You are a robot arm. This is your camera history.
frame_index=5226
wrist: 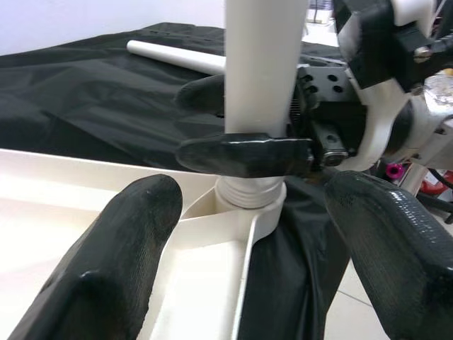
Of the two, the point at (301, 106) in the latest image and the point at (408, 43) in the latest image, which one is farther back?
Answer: the point at (301, 106) in the latest image
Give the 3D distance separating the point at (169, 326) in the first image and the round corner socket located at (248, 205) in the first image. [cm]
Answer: 8.9 centimeters
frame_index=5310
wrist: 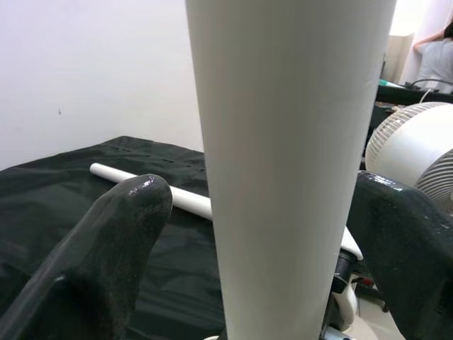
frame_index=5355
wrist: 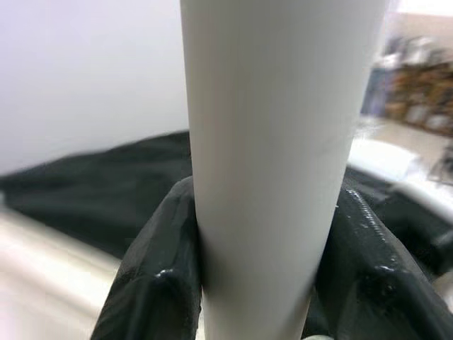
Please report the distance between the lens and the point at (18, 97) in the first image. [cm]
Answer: 41.6 centimeters
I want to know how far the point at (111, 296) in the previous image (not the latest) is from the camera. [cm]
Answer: 6.1 centimeters
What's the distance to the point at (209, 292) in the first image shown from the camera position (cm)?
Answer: 17.9 centimeters
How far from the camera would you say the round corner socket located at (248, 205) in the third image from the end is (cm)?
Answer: 20.3 centimeters
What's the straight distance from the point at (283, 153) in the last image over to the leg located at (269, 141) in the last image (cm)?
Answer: 0.3 centimeters
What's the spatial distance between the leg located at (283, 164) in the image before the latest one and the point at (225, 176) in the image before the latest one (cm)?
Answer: 1.4 centimeters
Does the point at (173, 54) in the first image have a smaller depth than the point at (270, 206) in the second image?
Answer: no
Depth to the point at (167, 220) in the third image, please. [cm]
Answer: 6.6 centimeters
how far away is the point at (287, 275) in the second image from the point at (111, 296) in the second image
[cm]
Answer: 4.2 centimeters
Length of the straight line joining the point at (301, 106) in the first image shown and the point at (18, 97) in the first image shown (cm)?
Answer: 43.2 centimeters
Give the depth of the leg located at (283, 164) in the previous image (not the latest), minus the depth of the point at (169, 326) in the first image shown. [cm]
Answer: -10.8 centimeters
